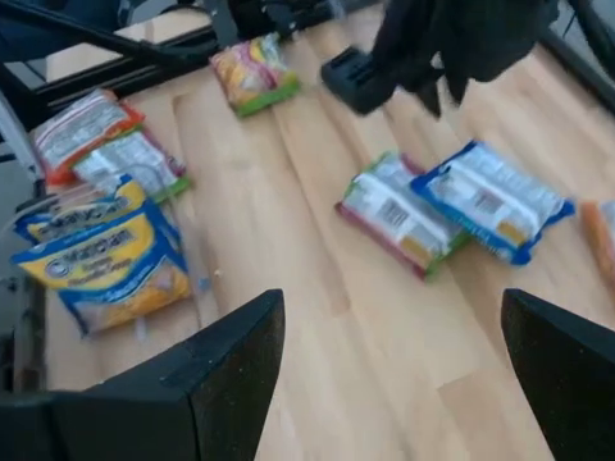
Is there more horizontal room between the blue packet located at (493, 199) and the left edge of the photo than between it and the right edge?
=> yes
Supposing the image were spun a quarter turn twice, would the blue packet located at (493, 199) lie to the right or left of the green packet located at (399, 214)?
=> left
